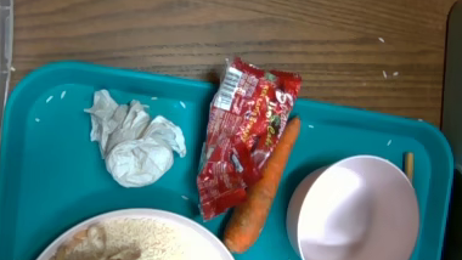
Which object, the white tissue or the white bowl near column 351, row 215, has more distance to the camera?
the white bowl

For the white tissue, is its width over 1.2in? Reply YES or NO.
YES

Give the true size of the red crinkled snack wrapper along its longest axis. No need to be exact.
about 5in

